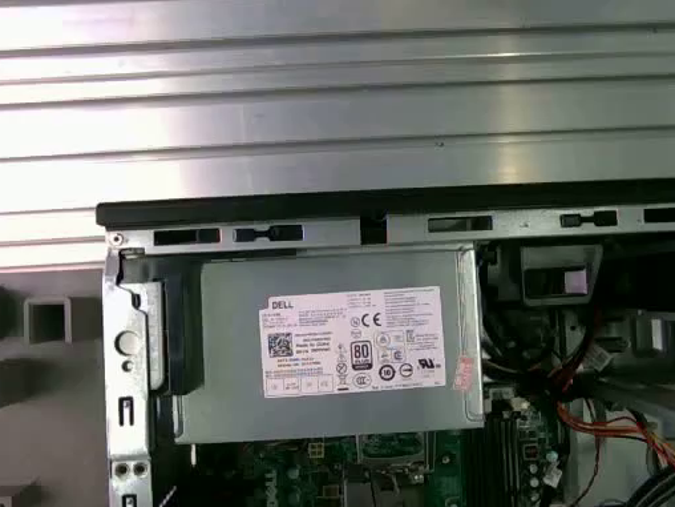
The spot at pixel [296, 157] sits 387 millimeters from the camera.
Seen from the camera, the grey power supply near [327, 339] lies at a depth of 220 millimeters.
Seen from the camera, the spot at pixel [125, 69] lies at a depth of 390 millimeters.
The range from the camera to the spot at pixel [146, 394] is 203 millimeters.
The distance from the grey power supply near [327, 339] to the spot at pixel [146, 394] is 75 millimeters.
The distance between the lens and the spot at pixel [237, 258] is 221 millimeters.
